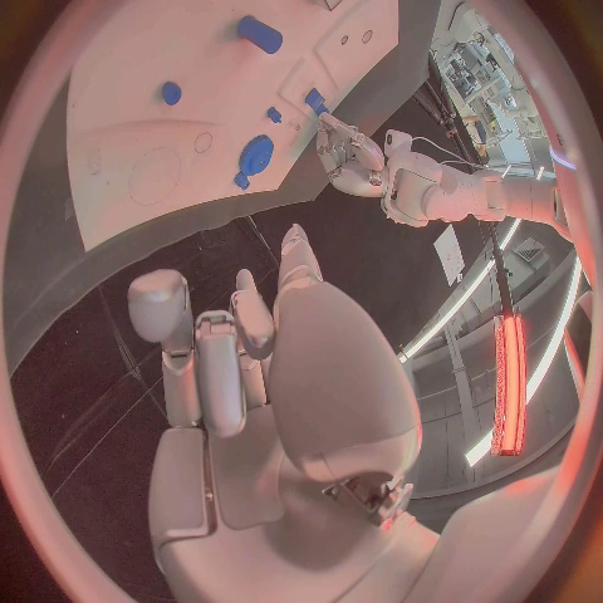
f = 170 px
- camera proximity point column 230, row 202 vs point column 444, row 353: point column 230, row 202
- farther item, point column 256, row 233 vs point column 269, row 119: point column 256, row 233
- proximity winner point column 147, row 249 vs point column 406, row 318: point column 147, row 249
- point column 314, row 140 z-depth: 32.4 cm
